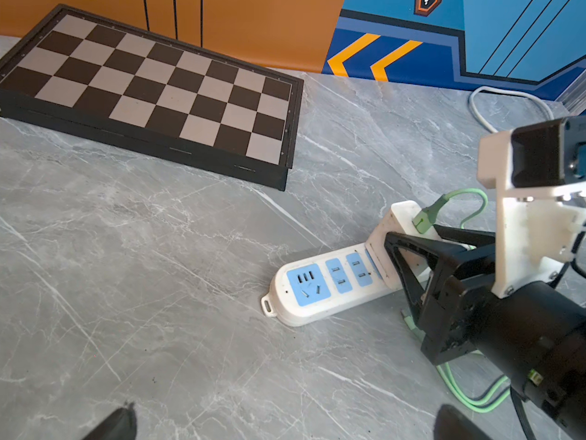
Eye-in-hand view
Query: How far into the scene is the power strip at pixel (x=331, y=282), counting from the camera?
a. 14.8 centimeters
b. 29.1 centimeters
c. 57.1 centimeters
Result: b. 29.1 centimeters
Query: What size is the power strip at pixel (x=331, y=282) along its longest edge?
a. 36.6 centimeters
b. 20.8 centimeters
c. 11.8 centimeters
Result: c. 11.8 centimeters
